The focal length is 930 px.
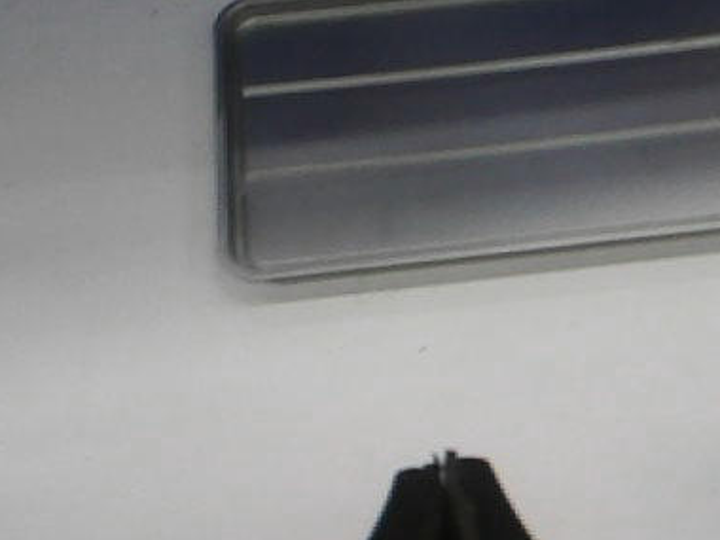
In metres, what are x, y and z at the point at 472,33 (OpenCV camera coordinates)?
(0.049, -0.103, 0.405)

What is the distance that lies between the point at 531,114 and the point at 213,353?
0.524 feet

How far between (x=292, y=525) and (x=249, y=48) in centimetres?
21.0

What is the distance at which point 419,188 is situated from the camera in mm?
369

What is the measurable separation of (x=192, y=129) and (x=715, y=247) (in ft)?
0.712

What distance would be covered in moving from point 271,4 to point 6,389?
19.6 cm

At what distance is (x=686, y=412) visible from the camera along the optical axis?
12.35 inches

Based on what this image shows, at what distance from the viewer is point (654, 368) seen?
0.323 m

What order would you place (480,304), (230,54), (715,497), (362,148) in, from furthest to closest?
(230,54)
(362,148)
(480,304)
(715,497)

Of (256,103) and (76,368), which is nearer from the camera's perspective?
(76,368)

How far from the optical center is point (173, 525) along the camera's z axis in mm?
316

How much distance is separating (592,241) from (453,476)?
25.1 centimetres

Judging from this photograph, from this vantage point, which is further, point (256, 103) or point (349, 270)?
point (256, 103)

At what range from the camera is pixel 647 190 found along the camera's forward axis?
0.357 m

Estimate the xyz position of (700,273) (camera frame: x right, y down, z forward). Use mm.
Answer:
(126, 1, 339)

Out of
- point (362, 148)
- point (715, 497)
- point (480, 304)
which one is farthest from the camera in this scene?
point (362, 148)

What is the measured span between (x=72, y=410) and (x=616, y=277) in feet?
0.666

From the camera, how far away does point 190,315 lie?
0.355 meters

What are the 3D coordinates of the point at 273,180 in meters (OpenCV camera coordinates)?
(-0.034, -0.036, 0.378)

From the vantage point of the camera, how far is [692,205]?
1.153 feet

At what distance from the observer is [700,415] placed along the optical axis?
0.312m

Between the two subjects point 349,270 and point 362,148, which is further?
point 362,148

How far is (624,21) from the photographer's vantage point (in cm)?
39.9
